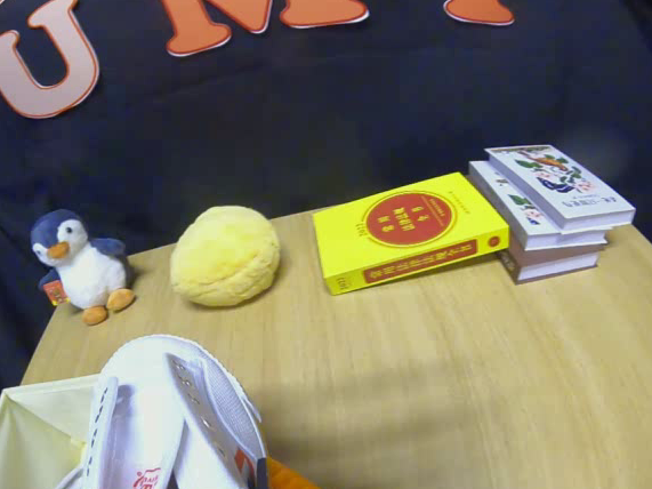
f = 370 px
Input: Which is farther away in this picture, the cream storage box seen at (13, 488) or the tabletop seen at (510, 398)?
Output: the tabletop
Input: Which is farther away in this picture, pixel (510, 338) or pixel (421, 79)?
Output: pixel (421, 79)
Input: Which is farther away in this picture, pixel (2, 80) or pixel (455, 374)?
Output: pixel (2, 80)
